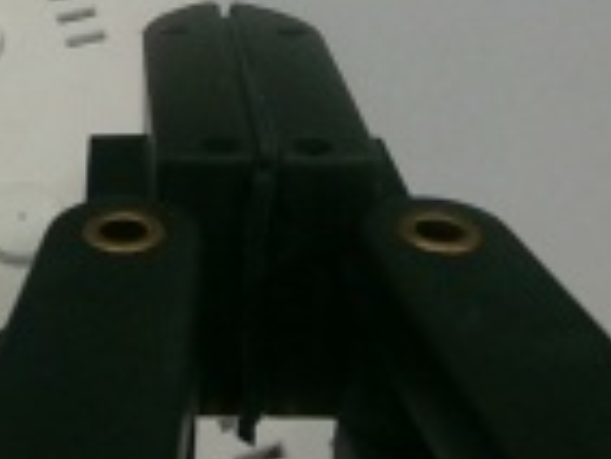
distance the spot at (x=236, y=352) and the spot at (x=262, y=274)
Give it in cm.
0.8 centimetres
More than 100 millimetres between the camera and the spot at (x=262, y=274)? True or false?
false
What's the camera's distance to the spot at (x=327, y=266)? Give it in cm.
8.7 centimetres
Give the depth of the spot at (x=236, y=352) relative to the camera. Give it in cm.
8.9 centimetres
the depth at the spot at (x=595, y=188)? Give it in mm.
220 millimetres
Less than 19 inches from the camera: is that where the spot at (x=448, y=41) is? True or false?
true
